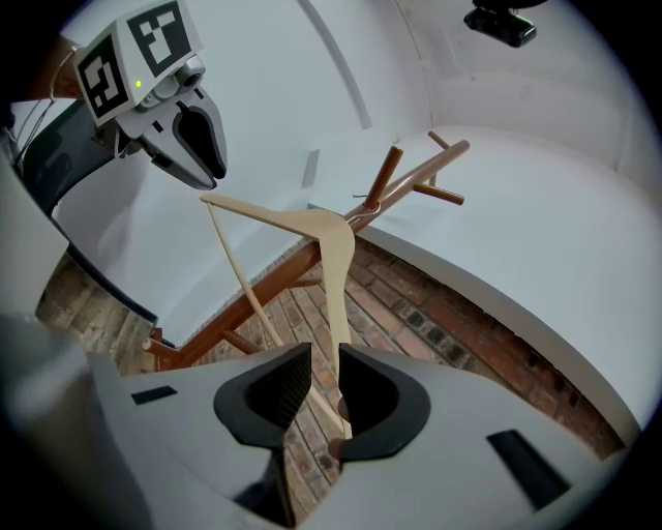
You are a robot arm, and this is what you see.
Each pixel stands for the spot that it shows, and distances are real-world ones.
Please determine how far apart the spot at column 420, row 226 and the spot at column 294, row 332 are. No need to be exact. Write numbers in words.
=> Five hundred twelve millimetres
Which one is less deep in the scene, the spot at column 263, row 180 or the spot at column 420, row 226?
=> The spot at column 420, row 226
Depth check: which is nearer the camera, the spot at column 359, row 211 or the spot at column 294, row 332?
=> The spot at column 359, row 211
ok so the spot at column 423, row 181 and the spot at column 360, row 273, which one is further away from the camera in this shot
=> The spot at column 360, row 273
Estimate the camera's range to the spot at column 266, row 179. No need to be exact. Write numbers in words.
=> Seven hundred forty-two millimetres
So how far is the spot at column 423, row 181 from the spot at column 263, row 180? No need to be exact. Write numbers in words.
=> Seven hundred eighty-five millimetres
